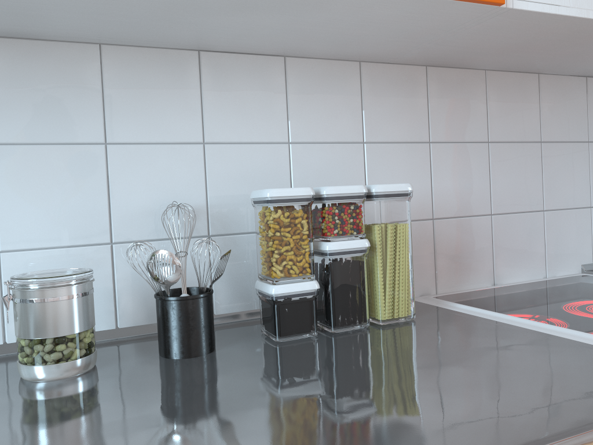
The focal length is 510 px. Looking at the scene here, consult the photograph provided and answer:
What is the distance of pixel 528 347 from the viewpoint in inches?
30.2

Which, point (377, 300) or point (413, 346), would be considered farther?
point (377, 300)

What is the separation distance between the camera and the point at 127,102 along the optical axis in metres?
0.97

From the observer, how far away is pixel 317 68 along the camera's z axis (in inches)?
44.3

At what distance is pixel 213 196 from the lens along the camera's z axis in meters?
1.04

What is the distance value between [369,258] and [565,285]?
1.96 ft

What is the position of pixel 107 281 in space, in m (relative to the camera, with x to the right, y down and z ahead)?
(-0.32, 0.12, 0.96)

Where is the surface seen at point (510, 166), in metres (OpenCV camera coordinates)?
(0.60, -0.13, 1.35)

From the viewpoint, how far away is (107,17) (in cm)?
83

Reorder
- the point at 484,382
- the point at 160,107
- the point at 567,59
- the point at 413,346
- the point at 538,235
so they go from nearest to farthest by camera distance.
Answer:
the point at 484,382
the point at 413,346
the point at 160,107
the point at 567,59
the point at 538,235

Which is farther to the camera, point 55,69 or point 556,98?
point 556,98

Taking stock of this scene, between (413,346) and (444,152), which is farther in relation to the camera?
(444,152)

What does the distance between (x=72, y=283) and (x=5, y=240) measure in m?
0.24

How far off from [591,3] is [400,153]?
46 cm

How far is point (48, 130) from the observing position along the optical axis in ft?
3.01

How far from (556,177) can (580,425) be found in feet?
3.48

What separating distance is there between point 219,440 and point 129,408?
0.15m

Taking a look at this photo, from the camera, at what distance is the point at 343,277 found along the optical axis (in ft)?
3.00

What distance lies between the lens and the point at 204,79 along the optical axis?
103 centimetres

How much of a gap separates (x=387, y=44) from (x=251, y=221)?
18.0 inches

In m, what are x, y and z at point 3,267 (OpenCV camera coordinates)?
(-0.48, 0.09, 0.89)

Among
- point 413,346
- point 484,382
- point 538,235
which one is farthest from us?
point 538,235

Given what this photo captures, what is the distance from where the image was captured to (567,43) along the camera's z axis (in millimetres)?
1113
